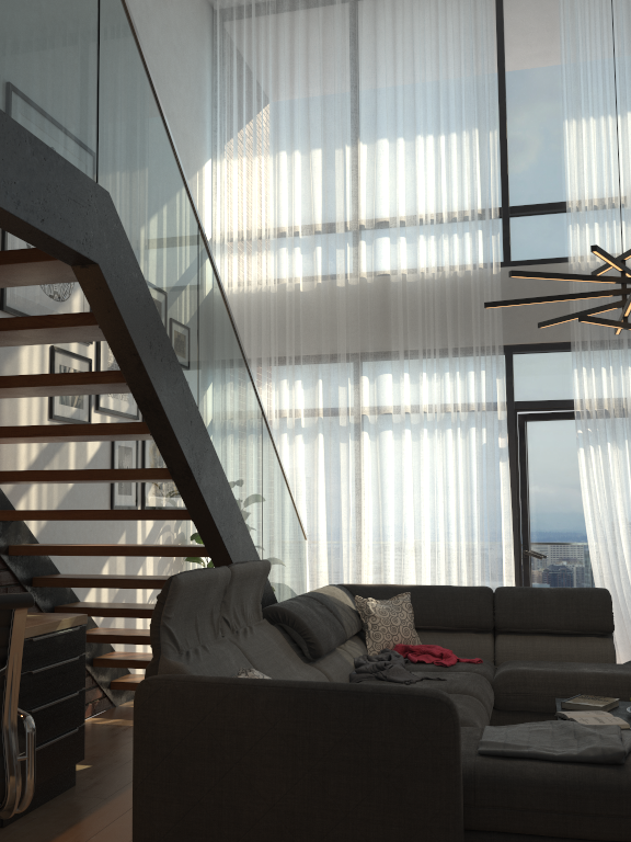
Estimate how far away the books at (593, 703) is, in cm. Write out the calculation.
Edge pixels: (561, 702), (619, 702)
Actual size ≈ 25.3 cm
Size in the image = 619 - 561 = 58 px
Focal length ≈ 970 px
Distance from the camera = focal length * actual size / size in the image = 970 * 25.3 / 58 = 423.1 cm
